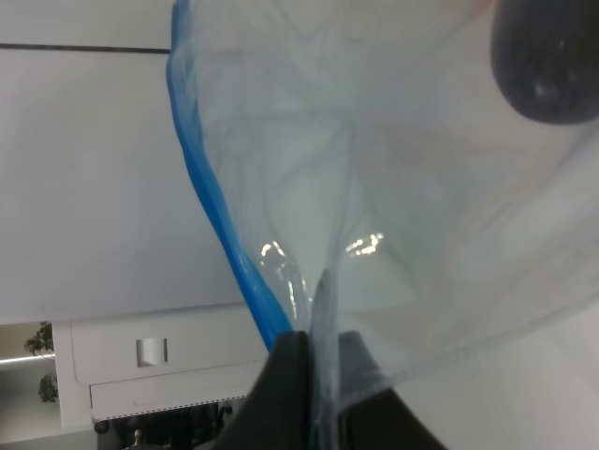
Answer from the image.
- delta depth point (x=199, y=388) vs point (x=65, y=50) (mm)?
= 910
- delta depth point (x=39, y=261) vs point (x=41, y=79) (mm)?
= 141
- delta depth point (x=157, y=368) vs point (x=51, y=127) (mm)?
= 837
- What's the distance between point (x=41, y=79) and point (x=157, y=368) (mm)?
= 1042
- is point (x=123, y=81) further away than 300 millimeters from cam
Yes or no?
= Yes.
